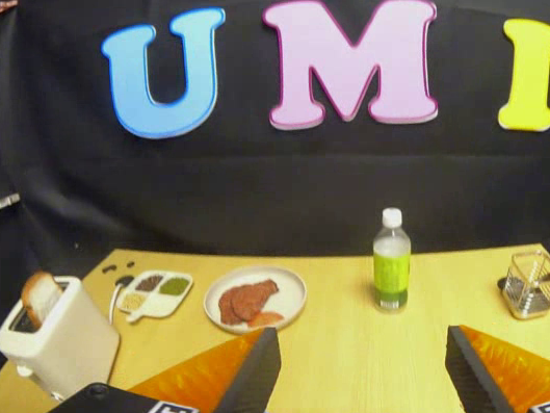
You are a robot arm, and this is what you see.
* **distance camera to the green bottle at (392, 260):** 485 mm
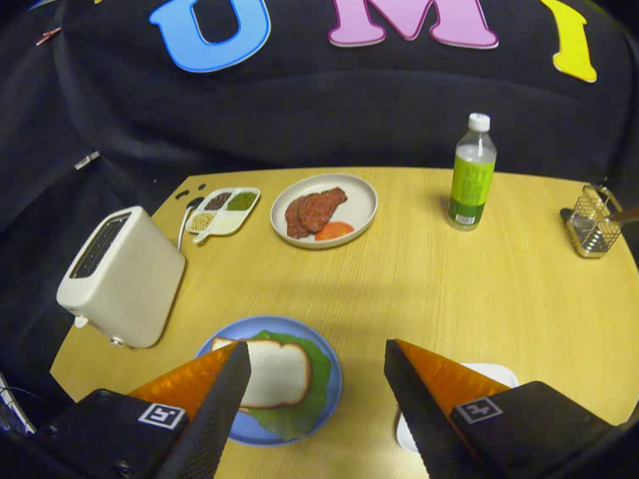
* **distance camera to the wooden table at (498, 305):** 309 mm
